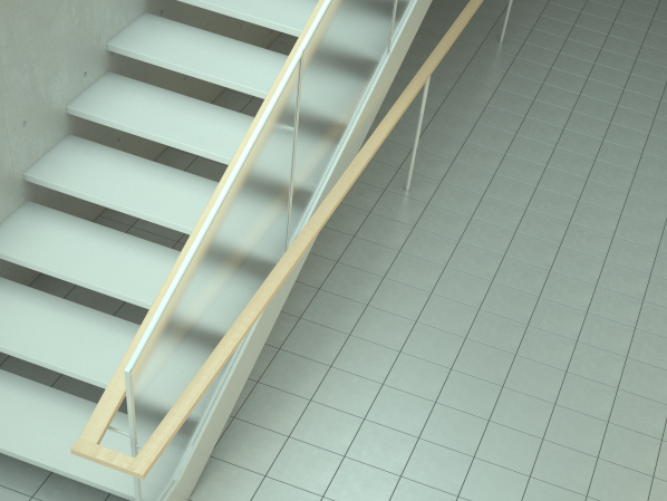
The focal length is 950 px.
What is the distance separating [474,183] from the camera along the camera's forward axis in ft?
24.5

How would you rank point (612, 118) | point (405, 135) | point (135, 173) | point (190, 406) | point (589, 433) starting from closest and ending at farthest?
1. point (190, 406)
2. point (589, 433)
3. point (135, 173)
4. point (405, 135)
5. point (612, 118)

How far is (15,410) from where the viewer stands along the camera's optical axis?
4817 mm

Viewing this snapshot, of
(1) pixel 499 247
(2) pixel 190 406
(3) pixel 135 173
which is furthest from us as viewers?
(1) pixel 499 247

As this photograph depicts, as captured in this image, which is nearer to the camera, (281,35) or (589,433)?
(589,433)

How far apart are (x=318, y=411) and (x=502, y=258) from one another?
2.04m

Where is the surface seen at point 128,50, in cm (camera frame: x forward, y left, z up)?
(623, 118, 107)

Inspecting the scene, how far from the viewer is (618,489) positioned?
5.06 meters

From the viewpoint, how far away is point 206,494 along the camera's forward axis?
185 inches

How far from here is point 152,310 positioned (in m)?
4.16

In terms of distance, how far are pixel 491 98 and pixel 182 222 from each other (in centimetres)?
388

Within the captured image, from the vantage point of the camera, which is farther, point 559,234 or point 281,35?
point 281,35

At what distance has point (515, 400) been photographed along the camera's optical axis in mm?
5574

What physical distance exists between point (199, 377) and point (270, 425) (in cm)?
112

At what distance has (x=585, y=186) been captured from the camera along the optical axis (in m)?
7.63

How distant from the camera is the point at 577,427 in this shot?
5.44m

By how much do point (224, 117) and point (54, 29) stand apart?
3.23 feet

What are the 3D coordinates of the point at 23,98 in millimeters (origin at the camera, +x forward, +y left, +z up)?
(5550, 1608, 728)

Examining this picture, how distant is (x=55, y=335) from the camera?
5077 mm

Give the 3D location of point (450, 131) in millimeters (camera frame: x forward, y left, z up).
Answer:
(8054, -897, 852)

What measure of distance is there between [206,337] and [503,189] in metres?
3.62

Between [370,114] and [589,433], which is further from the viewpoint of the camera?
[370,114]

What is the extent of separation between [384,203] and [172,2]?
1807 mm
